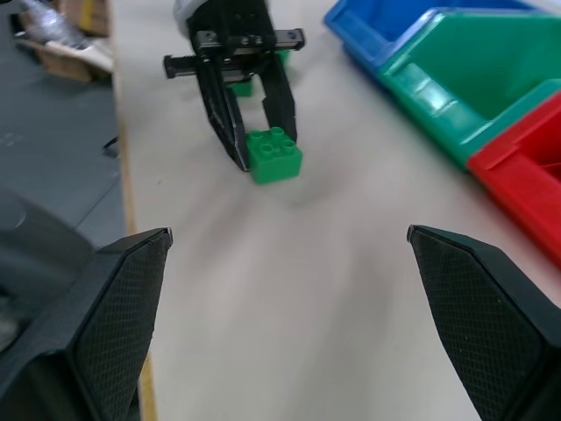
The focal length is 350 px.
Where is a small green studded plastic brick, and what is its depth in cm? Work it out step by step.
Position in the image: (275, 157)
Opposite edges: (270, 130), (280, 180)
Span in pixels = sqrt((280 - 270)^2 + (180 - 130)^2) = 51 px
Physical span ≈ 3.3 cm
Depth = focal length * physical span / span in pixels = 350 * 3.3 / 51 = 22.6 cm
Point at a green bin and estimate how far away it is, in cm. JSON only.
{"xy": [449, 92], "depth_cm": 25.4}
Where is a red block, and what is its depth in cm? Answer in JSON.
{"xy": [517, 166], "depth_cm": 21.2}
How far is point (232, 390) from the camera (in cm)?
14.0
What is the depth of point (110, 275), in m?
0.066
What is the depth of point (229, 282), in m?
0.174
